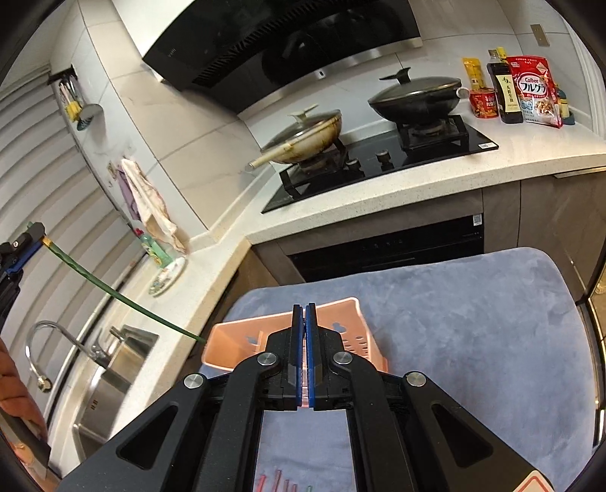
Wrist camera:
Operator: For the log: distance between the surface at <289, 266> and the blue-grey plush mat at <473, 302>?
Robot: About 22.9 inches
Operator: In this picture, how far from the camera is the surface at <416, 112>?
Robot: About 20.0 inches
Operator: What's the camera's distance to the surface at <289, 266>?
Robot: About 30.5 inches
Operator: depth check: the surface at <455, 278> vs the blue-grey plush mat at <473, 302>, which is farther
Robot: The surface at <455, 278>
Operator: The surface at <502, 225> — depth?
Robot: About 17.7 inches
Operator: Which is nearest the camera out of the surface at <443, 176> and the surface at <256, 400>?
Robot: The surface at <256, 400>
